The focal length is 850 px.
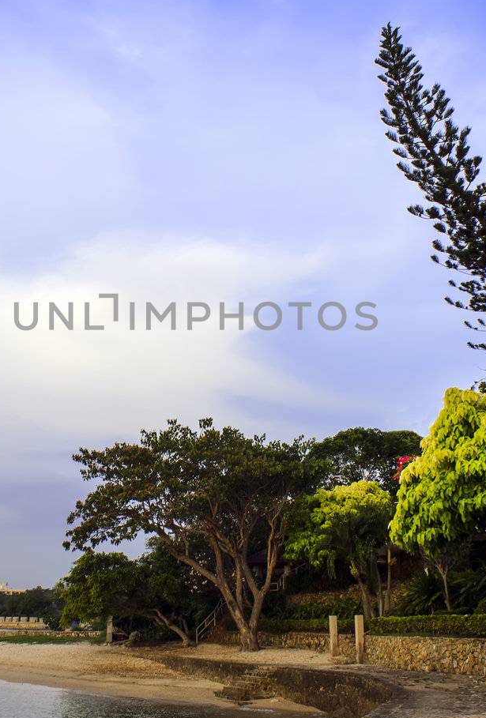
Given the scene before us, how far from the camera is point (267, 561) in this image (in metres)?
33.7

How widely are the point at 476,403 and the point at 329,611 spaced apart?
13784 mm

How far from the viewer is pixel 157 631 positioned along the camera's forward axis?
37460mm

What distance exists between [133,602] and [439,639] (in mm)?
16652

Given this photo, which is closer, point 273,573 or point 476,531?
point 476,531

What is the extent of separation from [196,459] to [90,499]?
13.2ft

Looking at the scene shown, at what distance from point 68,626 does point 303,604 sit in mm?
21053

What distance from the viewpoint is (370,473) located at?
148ft

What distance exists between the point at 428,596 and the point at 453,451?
25.7ft

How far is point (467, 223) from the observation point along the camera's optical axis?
1223cm

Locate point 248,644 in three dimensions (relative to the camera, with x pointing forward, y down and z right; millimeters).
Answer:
(30701, 10098, 161)

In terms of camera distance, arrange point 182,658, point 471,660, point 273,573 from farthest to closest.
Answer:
point 273,573 → point 182,658 → point 471,660

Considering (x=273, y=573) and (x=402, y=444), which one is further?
(x=402, y=444)

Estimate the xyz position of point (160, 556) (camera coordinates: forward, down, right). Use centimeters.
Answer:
(3751, 863, -362)

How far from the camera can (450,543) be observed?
20711mm

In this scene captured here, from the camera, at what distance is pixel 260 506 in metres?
31.0

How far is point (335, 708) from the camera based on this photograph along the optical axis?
20651mm

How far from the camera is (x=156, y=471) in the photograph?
98.9 feet

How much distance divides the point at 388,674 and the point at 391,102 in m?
14.0

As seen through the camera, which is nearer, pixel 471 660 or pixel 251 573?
pixel 471 660

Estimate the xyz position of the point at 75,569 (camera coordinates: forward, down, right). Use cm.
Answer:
(3481, 860, -685)

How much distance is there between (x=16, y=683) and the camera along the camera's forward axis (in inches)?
1217

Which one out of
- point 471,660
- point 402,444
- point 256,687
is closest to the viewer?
point 471,660
